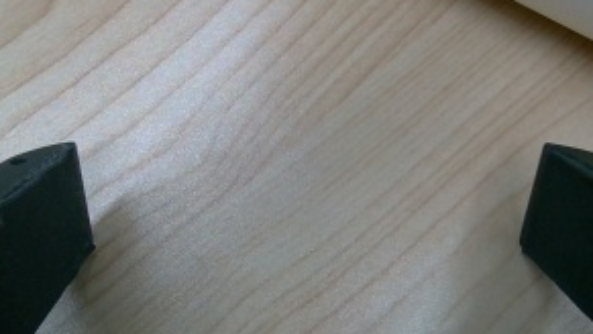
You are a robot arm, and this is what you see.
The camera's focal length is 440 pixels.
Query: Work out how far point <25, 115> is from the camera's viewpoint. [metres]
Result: Estimated at 0.104 metres.
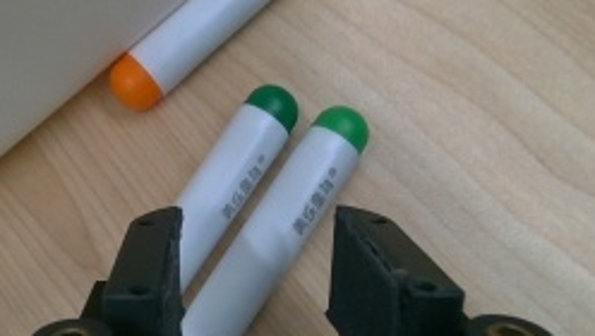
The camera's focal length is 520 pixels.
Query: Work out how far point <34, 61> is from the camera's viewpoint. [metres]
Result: Estimated at 0.112 metres.
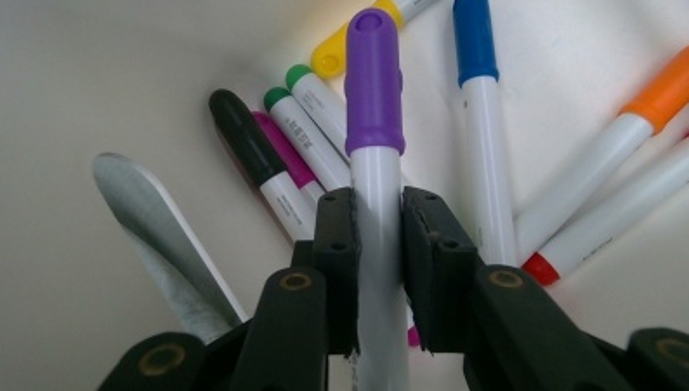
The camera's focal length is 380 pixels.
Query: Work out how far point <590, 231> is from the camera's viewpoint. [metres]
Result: Estimated at 0.173 metres.
